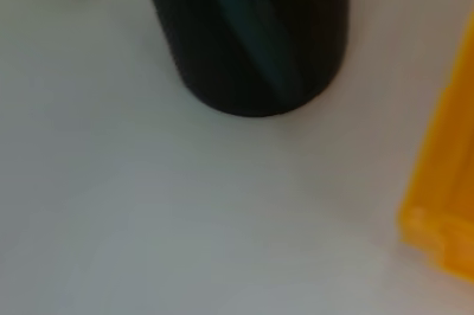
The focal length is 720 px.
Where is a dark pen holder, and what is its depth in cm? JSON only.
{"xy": [257, 30], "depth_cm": 24.9}
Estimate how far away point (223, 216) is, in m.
0.295
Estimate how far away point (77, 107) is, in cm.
32.2
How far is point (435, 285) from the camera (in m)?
0.274
